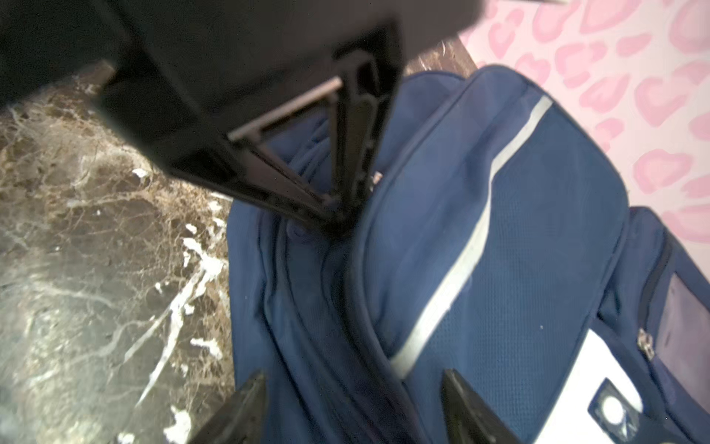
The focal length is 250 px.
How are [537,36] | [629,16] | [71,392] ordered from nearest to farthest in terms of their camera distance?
[71,392], [629,16], [537,36]

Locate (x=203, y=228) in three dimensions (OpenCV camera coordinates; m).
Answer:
(-0.105, 0.004, 0.176)

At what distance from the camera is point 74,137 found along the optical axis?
16.3 cm

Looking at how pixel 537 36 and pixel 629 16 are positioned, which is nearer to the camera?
pixel 629 16

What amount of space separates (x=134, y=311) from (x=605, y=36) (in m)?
0.70

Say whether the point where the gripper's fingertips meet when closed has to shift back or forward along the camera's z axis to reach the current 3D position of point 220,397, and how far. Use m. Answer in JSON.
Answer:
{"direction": "forward", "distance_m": 0.051}

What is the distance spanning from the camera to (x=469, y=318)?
0.380 ft

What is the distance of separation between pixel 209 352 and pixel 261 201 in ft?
0.41

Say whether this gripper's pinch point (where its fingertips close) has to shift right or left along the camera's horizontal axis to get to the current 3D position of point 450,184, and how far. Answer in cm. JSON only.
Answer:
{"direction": "right", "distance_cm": 4.9}

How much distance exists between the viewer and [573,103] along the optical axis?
1.517 ft

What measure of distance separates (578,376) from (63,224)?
1.027 feet

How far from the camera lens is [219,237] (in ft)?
0.59

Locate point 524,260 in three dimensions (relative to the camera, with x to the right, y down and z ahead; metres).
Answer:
(0.101, 0.020, 0.145)

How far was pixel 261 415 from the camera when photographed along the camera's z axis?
0.287 feet

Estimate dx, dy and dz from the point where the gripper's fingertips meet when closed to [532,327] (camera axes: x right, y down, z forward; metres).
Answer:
(0.097, 0.002, 0.039)

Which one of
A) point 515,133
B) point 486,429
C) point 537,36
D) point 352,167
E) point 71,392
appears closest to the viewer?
point 486,429

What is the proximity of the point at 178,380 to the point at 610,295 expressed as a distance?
0.966 ft

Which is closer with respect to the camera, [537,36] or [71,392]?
[71,392]

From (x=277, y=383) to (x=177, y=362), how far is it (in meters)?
0.07

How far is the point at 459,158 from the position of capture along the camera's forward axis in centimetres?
13.3

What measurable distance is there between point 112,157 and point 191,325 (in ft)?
0.39

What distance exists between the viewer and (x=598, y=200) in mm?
189

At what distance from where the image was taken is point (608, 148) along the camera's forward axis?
0.44 metres

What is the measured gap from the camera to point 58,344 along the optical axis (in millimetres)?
126

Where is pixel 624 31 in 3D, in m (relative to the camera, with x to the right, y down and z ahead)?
(0.440, -0.288, 0.401)

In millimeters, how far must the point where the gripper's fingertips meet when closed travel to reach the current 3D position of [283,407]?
43
